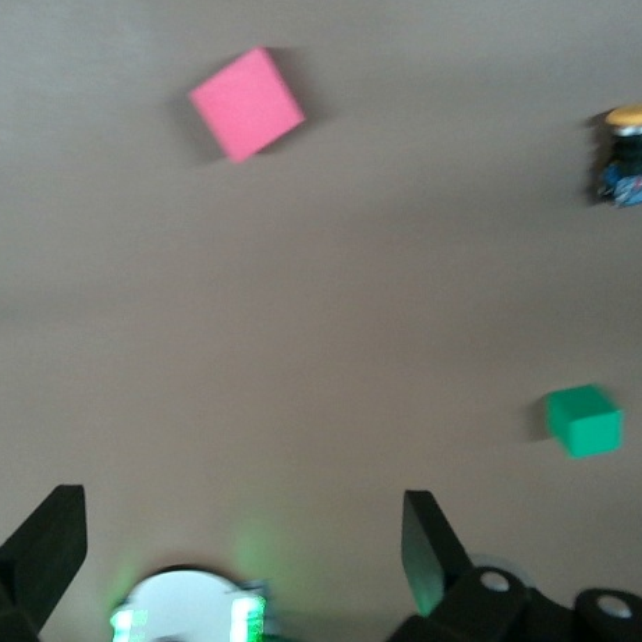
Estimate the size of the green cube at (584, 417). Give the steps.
True span ≈ 6.8 cm
Edge pixels: (579, 388), (592, 455)
Apparent span = sqrt((592 - 579)^2 + (455 - 388)^2) = 68 px
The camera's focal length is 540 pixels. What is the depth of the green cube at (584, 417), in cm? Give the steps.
Depth = focal length * true span / apparent span = 540 * 6.8 / 68 = 54.0 cm
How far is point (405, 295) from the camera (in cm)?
52.1
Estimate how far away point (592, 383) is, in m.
0.570
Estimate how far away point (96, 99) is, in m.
0.438
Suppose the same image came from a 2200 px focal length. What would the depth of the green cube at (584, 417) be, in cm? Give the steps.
Depth = focal length * true span / apparent span = 2200 * 6.8 / 68 = 220.0 cm
